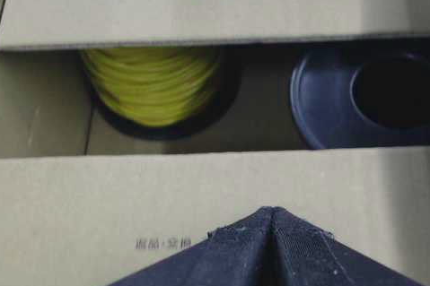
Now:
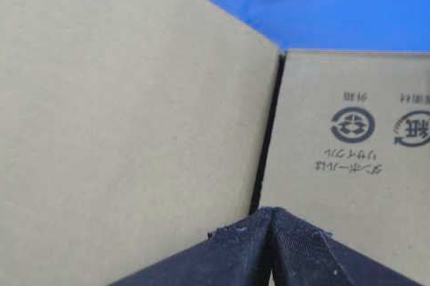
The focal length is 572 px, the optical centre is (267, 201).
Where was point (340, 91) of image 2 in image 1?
out of view
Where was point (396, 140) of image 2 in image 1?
out of view
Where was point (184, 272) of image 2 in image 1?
on the gripper
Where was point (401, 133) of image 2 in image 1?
out of view
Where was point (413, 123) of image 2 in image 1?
out of view
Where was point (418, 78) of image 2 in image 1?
out of view
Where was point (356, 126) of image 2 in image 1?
out of view
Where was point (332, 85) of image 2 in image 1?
out of view
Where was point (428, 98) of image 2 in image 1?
out of view
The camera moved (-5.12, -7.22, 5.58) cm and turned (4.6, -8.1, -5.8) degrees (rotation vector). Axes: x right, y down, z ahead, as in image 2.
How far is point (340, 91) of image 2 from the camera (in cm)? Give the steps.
Match in image 1: out of view, so can't triangulate
Estimated depth ≈ 21.3 cm
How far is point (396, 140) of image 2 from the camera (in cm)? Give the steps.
Match in image 1: out of view, so can't triangulate
Estimated depth ≈ 19.7 cm
